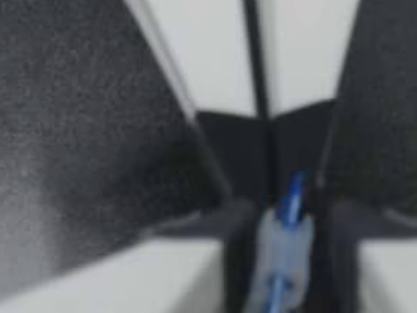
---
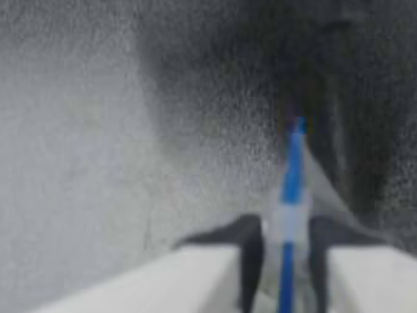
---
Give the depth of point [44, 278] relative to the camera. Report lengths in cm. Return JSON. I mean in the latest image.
{"estimate_cm": 29.4}
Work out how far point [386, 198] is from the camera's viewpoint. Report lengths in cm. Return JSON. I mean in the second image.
{"estimate_cm": 29.3}
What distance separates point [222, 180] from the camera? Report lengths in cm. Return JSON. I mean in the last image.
{"estimate_cm": 29.8}
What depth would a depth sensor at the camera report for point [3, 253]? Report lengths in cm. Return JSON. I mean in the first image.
{"estimate_cm": 29.5}
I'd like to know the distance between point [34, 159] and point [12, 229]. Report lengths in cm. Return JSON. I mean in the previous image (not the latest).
{"estimate_cm": 2.4}
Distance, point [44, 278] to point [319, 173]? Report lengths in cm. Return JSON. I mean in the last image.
{"estimate_cm": 11.1}
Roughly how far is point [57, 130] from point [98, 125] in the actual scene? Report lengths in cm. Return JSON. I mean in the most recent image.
{"estimate_cm": 1.6}
